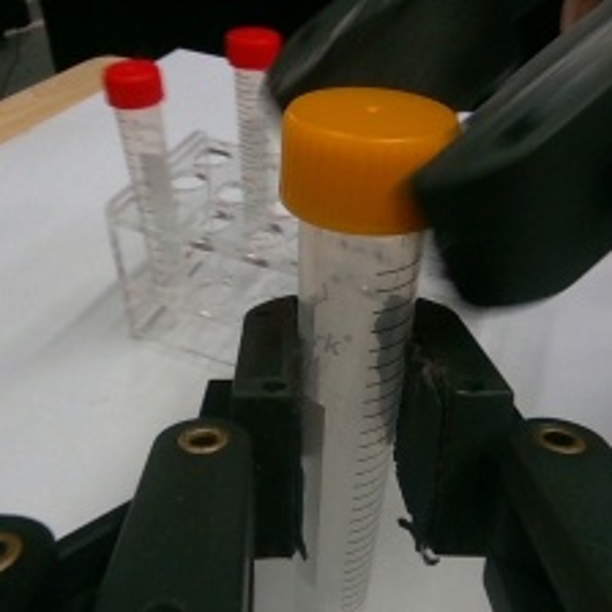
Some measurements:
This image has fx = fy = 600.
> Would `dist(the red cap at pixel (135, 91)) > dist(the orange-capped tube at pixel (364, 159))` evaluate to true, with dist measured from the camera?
yes
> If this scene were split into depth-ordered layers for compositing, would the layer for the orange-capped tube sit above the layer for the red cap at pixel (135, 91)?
yes
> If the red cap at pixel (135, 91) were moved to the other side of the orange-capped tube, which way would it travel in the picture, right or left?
right
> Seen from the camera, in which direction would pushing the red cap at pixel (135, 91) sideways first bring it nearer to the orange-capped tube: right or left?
right
